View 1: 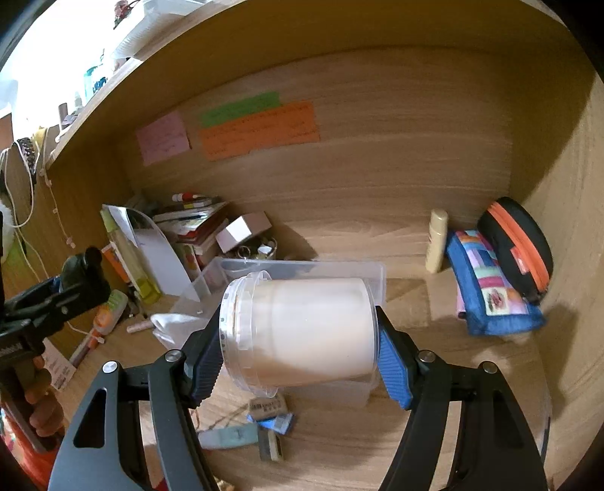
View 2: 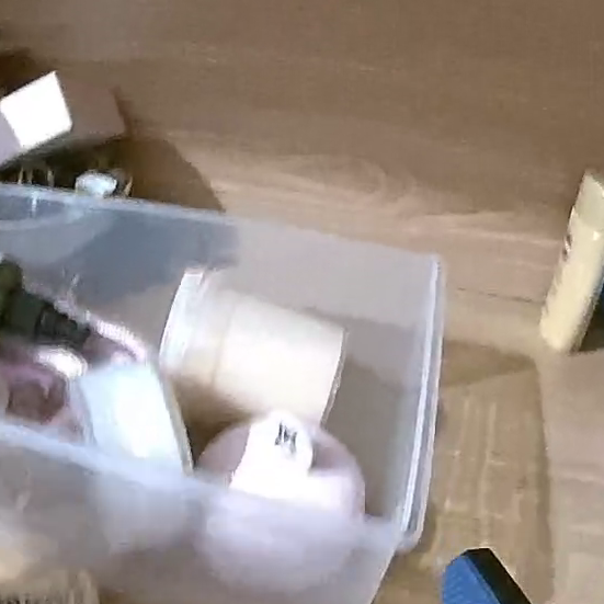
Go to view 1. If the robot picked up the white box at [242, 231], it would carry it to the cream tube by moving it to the right in the frame.
